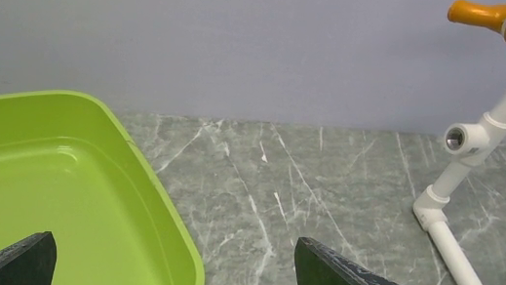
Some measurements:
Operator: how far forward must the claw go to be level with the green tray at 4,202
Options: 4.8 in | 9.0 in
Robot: 9.0 in
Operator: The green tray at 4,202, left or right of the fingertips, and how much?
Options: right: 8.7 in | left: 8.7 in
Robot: left: 8.7 in
